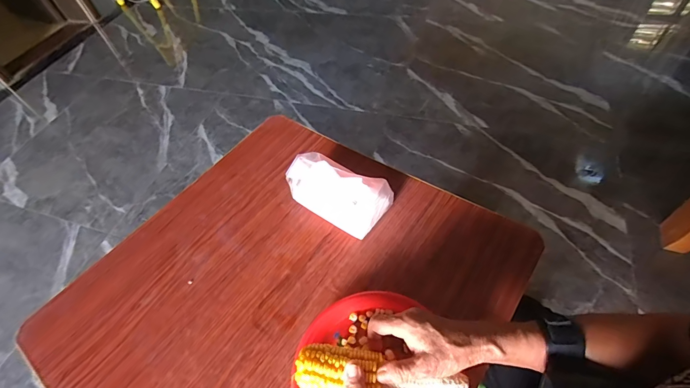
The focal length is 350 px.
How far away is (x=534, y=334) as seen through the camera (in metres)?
0.360

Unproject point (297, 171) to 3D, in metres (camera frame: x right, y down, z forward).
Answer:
(-0.080, -0.038, 0.588)

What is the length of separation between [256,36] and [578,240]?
2.190 metres

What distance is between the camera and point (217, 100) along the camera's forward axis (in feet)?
5.867

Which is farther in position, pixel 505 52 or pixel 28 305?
pixel 505 52

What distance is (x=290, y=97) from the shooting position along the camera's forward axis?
1768 millimetres

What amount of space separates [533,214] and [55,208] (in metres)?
1.804

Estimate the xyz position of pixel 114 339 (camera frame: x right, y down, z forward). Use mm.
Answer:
(-341, 215, 514)

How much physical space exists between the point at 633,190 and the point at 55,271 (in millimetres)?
2077

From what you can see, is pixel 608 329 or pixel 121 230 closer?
pixel 608 329

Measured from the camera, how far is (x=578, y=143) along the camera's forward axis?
4.789ft

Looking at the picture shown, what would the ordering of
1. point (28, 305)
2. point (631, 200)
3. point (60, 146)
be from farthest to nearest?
point (60, 146)
point (631, 200)
point (28, 305)

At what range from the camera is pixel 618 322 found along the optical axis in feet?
1.192

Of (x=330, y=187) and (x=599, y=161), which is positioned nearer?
(x=330, y=187)

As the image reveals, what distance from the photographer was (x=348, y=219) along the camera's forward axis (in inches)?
22.01

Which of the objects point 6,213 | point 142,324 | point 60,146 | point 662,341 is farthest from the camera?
point 60,146

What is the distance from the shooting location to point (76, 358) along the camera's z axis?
1.636ft

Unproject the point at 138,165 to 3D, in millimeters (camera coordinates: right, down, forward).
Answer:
(-895, -125, 1505)

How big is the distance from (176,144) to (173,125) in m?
0.159

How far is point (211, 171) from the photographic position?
0.704 meters

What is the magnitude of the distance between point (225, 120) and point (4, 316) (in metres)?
1.063

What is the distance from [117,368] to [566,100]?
1954mm

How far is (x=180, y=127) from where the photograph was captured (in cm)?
165.7
